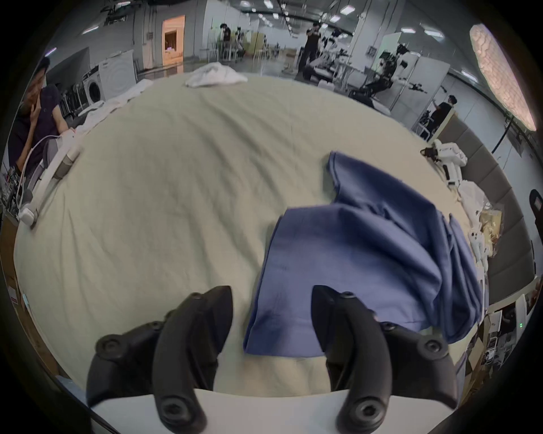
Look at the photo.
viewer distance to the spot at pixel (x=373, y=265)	17.1 centimeters
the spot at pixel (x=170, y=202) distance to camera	16.6 centimeters
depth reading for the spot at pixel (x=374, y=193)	21.2 centimeters
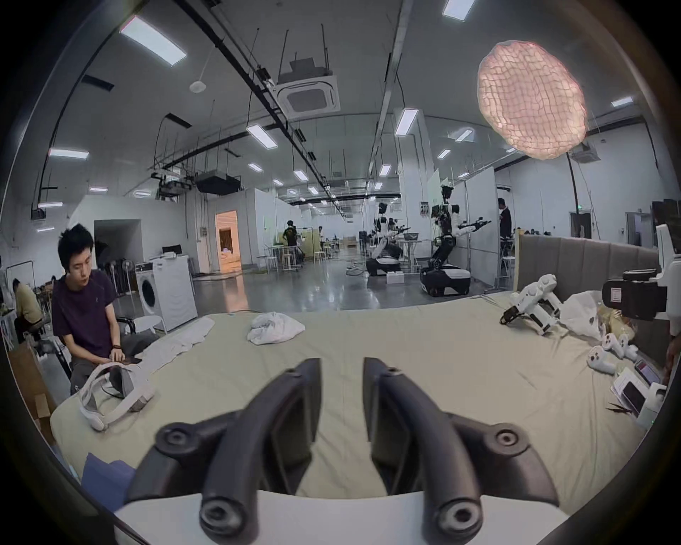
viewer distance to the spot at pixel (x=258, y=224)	647.8 centimeters
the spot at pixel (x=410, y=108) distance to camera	292.4 centimeters
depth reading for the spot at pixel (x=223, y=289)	410.1 centimeters
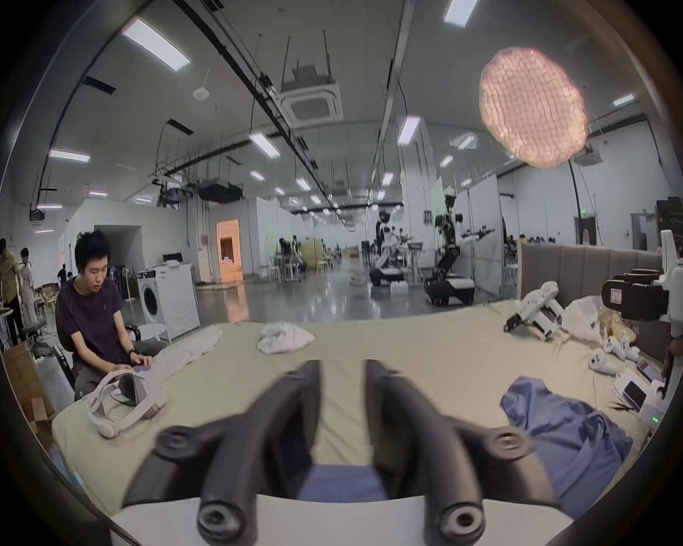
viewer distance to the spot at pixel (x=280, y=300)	376.5 centimeters
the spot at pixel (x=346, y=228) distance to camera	733.0 centimeters
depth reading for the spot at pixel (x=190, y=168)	538.0 centimeters
